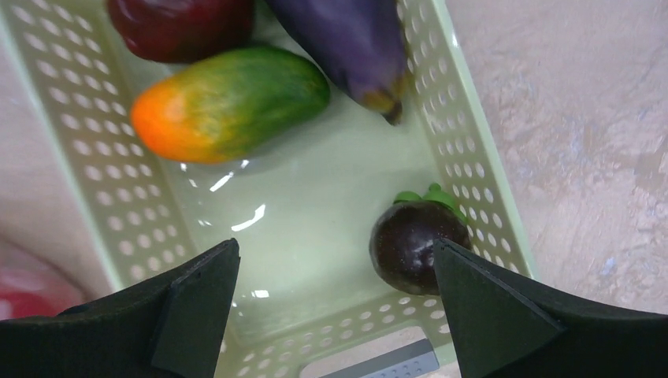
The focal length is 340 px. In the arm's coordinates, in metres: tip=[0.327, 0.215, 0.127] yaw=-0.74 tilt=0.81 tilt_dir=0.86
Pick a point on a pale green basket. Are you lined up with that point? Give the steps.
Pale green basket: at (82, 75)
Where the gripper would land if lowered straight down: (341, 229)
Offset right in the picture ≈ -0.150 m
Offset up in the picture ≈ 0.096 m
Picture right, in the arm's axes = (cos(yaw), sin(yaw)) = (cos(-0.74), sin(-0.74)) = (0.738, -0.674)
Picture up, in the arm's axes = (-sin(yaw), cos(yaw)) = (0.674, 0.738)
Move = offset right * picture right + offset up * picture up = -0.150 * (0.738, -0.674) + 0.096 * (0.674, 0.738) = (-0.046, 0.172) m
Target = tip + move = (0.327, 0.215) + (-0.046, 0.172) = (0.281, 0.387) m
Distance to move = sqrt((-0.046)^2 + 0.172^2) = 0.178 m
Lined up (within 0.02 m)? 0.178 >= 0.02, so no
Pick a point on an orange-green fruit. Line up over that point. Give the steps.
Orange-green fruit: at (254, 90)
Where the gripper would land if lowered straight down: (341, 229)
Offset right in the picture ≈ -0.048 m
Offset up in the picture ≈ 0.085 m
Picture right, in the arm's axes = (cos(yaw), sin(yaw)) = (cos(-0.74), sin(-0.74)) = (0.738, -0.674)
Picture up, in the arm's axes = (-sin(yaw), cos(yaw)) = (0.674, 0.738)
Move = offset right * picture right + offset up * picture up = -0.048 * (0.738, -0.674) + 0.085 * (0.674, 0.738) = (0.022, 0.095) m
Target = tip + move = (0.327, 0.215) + (0.022, 0.095) = (0.349, 0.310) m
Distance to move = sqrt(0.022^2 + 0.095^2) = 0.098 m
Lined up already (within 0.02 m)? 0.098 >= 0.02, so no
